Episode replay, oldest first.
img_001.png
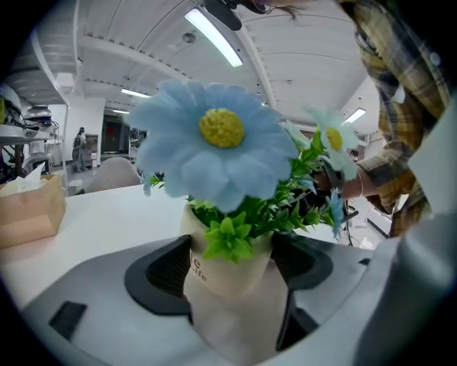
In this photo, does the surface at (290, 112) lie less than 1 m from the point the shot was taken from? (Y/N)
N
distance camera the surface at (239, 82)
about 2.26 m
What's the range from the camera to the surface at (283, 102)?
about 2.76 m
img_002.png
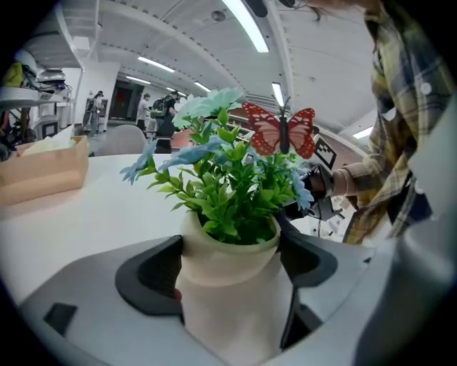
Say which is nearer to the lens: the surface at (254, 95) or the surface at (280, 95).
the surface at (280, 95)
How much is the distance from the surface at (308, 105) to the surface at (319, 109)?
about 0.37 m
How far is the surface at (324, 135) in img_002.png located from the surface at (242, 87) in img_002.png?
about 3.62 m
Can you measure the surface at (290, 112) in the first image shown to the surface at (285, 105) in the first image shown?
about 0.50 m
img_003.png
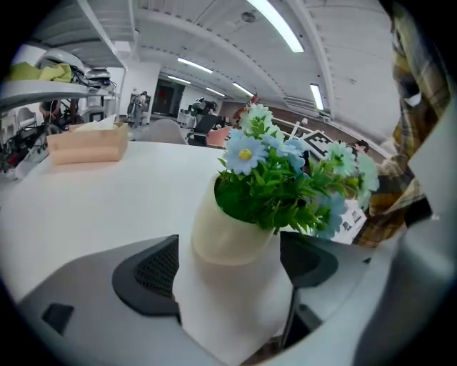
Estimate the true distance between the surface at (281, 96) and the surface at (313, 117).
about 1.49 m
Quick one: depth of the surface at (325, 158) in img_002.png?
about 0.16 m
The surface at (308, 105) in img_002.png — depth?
about 2.60 m
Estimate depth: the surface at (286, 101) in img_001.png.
about 2.62 m
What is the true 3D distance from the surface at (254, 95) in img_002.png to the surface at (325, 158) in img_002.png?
about 4.88 m
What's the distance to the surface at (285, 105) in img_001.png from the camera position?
about 2.89 m
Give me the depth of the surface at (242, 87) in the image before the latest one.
about 3.28 m
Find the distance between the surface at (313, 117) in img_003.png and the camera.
about 3.20 m
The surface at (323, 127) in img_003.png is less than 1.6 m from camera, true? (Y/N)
N
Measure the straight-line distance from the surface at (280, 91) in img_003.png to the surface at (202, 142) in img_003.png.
about 3.77 m
